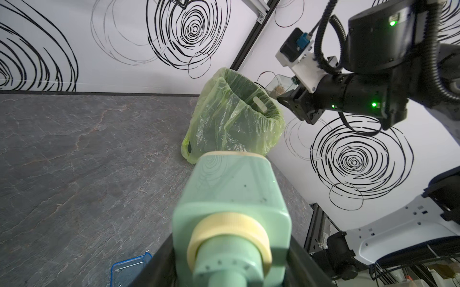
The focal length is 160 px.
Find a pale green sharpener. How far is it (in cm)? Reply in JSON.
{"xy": [232, 183], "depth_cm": 8.6}
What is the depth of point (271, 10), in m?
0.692
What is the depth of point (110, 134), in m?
0.404
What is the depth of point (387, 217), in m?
0.376
